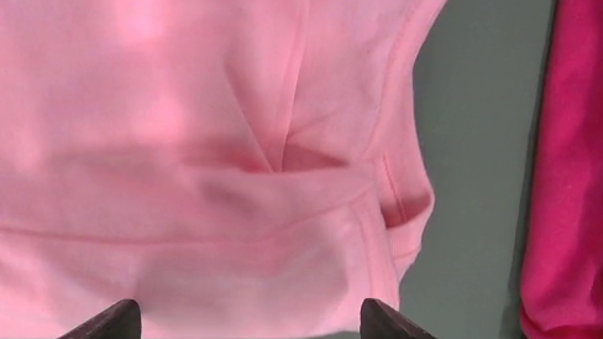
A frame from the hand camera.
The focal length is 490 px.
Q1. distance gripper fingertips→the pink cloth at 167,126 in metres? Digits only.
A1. 0.066

